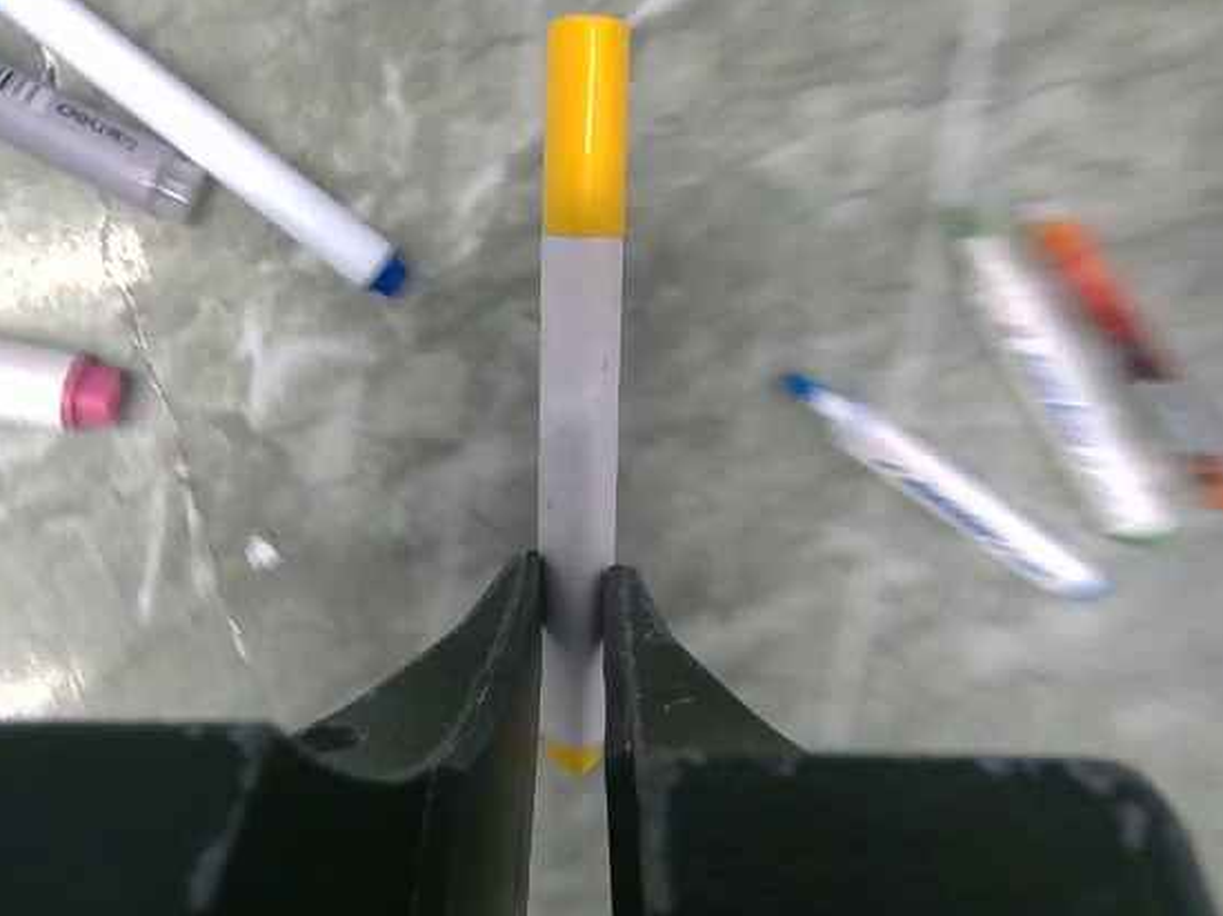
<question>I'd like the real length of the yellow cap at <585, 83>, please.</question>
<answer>29 millimetres.</answer>
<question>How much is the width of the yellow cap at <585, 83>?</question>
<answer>12 millimetres.</answer>
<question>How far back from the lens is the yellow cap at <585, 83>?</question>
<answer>122 millimetres.</answer>
